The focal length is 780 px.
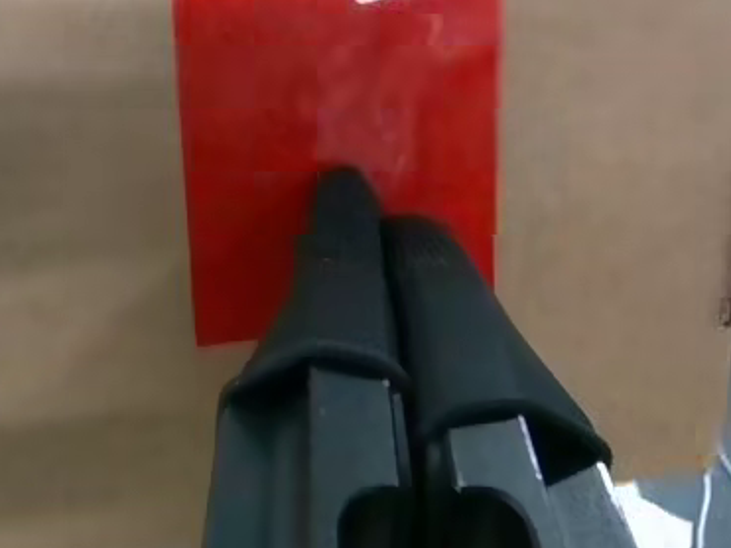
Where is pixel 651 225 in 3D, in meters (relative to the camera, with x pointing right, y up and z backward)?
(0.046, 0.008, -0.127)

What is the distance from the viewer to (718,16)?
0.408 ft

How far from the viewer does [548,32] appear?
11.4 centimetres

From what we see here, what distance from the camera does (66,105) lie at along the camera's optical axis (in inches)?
3.71

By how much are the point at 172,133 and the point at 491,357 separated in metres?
0.053

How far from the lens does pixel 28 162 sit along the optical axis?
9.3 centimetres

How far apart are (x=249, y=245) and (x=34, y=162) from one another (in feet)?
0.096

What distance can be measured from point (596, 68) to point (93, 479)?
94 mm

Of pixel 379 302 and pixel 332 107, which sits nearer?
pixel 379 302

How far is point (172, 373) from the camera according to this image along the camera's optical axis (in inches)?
4.07

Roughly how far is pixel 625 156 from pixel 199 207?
2.66 inches

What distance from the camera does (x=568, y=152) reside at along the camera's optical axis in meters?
0.120

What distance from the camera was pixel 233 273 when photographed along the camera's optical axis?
10.4 centimetres

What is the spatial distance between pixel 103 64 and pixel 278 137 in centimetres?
2.4

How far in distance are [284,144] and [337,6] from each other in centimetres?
2.0

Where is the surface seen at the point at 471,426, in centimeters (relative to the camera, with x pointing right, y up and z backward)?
(0.8, -1.2, -6.2)

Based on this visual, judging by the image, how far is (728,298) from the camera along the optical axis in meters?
0.137

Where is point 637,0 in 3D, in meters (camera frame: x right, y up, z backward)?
(0.042, 0.042, -0.118)

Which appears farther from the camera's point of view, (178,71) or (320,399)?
(178,71)

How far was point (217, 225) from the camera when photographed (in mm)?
102
